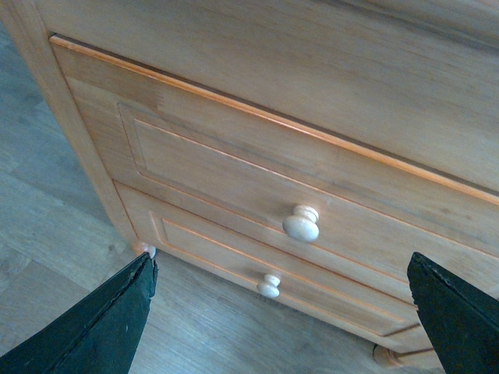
### What forward distance along the gripper's axis separates the fingertips from the drawer at (x=217, y=171)?
12.1 cm

### What lateral offset do the fingertips have to make up to be aligned with the drawer at (x=217, y=171)?
Left: 3.1 cm

